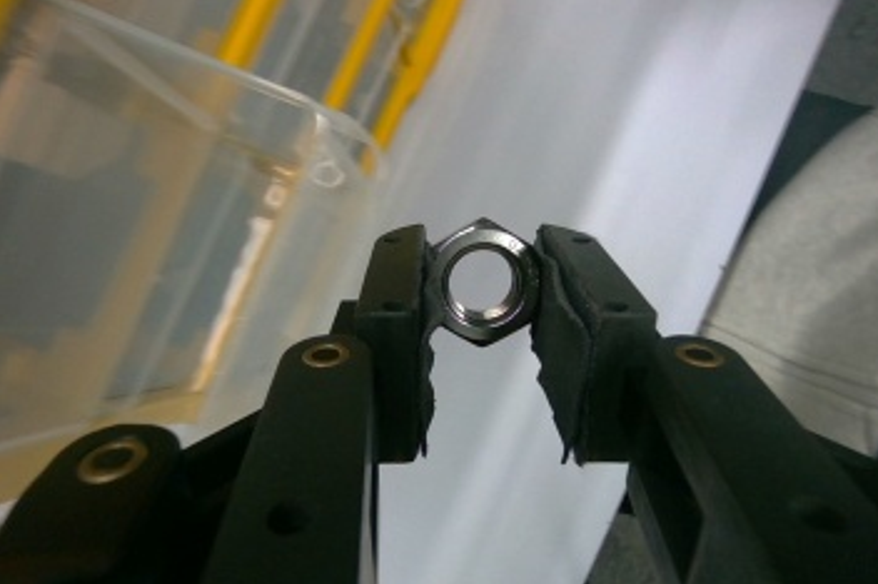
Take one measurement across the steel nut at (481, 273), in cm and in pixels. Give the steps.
True size ≈ 2.4 cm
Edges: (459, 229), (511, 332)
Size in pixels = √((511 - 459)² + (332 - 229)²) = 115 px
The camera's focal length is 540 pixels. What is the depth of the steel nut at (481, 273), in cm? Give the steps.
Depth = focal length × true size / size in pixels = 540 × 2.4 / 115 = 11.3 cm
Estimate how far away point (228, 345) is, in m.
0.295
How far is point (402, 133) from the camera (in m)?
0.413
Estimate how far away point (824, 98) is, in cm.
50.5
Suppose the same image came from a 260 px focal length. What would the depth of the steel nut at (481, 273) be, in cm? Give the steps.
Depth = focal length × true size / size in pixels = 260 × 2.4 / 115 = 5.4 cm
